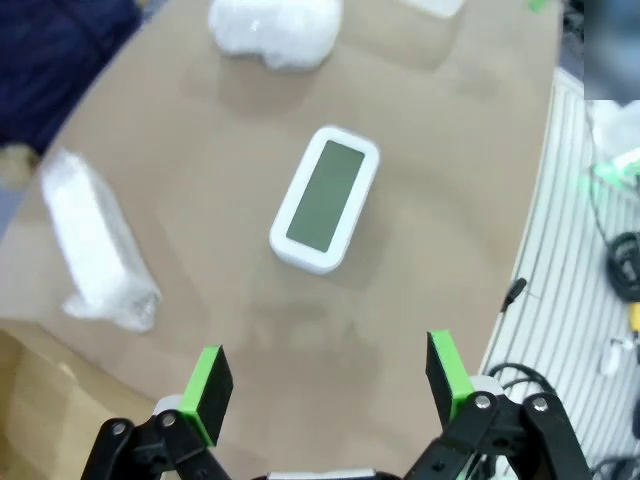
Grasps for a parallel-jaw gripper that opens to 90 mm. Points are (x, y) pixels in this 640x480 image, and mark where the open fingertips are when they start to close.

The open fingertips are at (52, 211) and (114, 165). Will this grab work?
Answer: No

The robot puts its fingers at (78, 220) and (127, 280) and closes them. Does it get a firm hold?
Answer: No

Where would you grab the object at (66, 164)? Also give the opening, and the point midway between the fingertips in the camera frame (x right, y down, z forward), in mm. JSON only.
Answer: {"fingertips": [[70, 275], [134, 221]], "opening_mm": 90, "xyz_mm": [-217, 3, 308]}

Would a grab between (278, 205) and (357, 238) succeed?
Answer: Yes

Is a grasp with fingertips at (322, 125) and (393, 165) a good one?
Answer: No

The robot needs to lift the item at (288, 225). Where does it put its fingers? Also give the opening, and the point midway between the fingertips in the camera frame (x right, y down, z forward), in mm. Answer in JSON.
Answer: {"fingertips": [[283, 189], [366, 220]], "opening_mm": 90, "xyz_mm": [2, -42, 366]}

